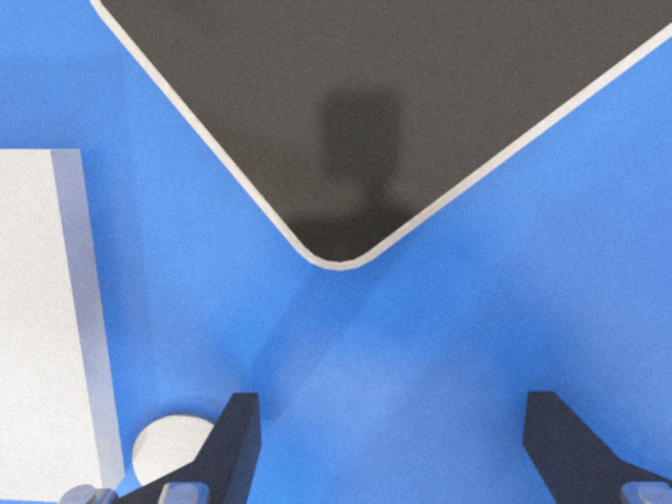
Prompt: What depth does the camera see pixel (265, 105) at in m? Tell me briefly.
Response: About 0.072 m from the camera.

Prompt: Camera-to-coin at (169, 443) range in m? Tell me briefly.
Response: 0.097 m from the camera.

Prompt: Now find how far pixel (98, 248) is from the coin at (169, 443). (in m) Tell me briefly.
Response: About 0.046 m apart.

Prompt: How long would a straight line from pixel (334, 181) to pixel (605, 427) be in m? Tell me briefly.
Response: Roughly 0.079 m in a straight line.

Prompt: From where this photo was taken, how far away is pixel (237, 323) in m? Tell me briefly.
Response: About 0.091 m from the camera.

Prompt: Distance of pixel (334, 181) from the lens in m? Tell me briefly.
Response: About 0.074 m.

